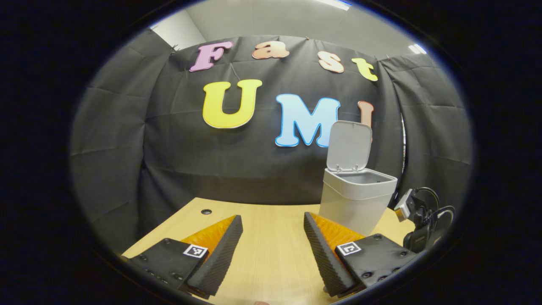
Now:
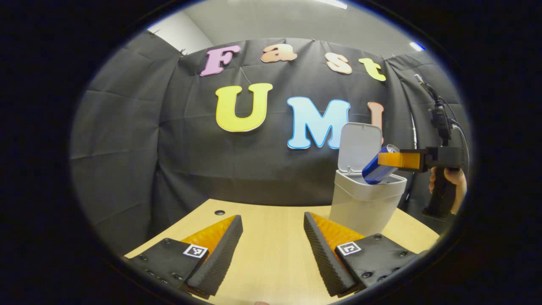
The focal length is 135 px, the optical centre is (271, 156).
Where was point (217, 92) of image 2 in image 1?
[205, 88]
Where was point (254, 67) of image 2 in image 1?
[245, 63]
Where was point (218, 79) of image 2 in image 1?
[207, 74]
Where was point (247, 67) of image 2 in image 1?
[237, 63]
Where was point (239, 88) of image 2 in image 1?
[228, 84]
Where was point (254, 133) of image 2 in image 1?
[241, 130]
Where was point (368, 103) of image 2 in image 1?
[358, 102]
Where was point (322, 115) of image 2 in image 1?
[311, 113]
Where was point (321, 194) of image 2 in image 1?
[309, 193]
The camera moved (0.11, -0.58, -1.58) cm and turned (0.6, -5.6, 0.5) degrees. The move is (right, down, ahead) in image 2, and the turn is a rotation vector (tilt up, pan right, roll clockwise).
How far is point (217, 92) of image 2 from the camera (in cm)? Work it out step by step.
Match in image 1: (205, 88)
Lens distortion: too large to triangulate
Estimated depth ≈ 66.8 cm
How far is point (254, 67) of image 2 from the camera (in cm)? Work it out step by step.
Match in image 1: (245, 63)
Lens distortion: too large to triangulate
Estimated depth ≈ 64.5 cm
